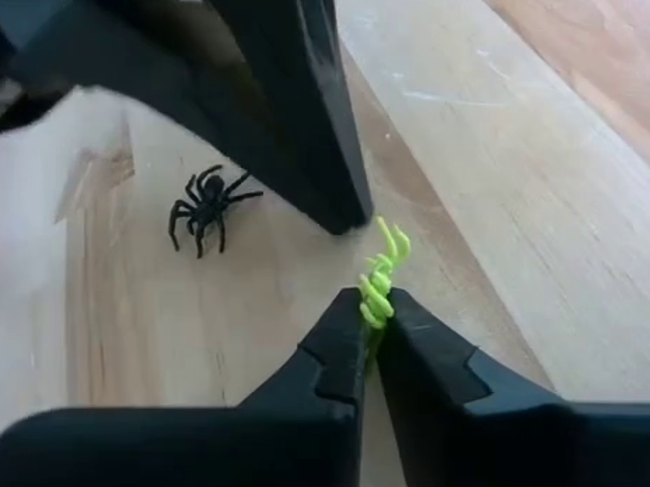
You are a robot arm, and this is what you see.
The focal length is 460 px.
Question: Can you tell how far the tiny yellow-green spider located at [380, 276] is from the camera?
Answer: 10.1 cm

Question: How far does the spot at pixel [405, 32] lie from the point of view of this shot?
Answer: 13.2 cm

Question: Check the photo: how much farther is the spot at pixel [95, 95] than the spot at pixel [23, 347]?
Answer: 4.5 cm

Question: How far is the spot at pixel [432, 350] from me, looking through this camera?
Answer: 7.5 cm

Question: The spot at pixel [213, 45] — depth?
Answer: 9.5 cm

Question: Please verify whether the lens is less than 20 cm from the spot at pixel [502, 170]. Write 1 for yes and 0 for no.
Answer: 1

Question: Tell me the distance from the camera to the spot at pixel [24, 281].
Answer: 15.1 cm

